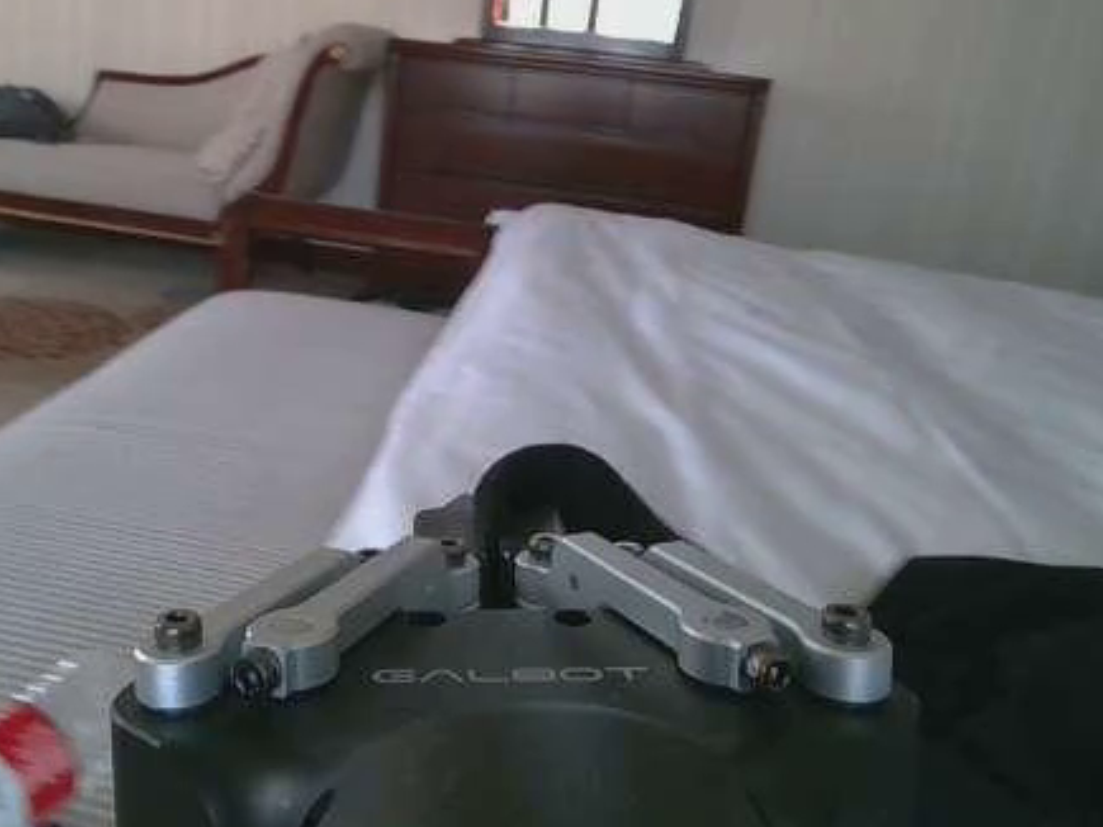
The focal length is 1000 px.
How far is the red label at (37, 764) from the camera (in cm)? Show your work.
True size: about 5.6 cm
Edges: (4, 714), (65, 804)
Size in pixels = sqrt((65 - 4)^2 + (804 - 714)^2) = 109 px
Distance from the camera = focal length * true size / size in pixels = 1000 * 5.6 / 109 = 51.4 cm
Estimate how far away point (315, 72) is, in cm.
288.0
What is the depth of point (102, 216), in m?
3.149
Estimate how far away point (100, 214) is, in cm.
314.6
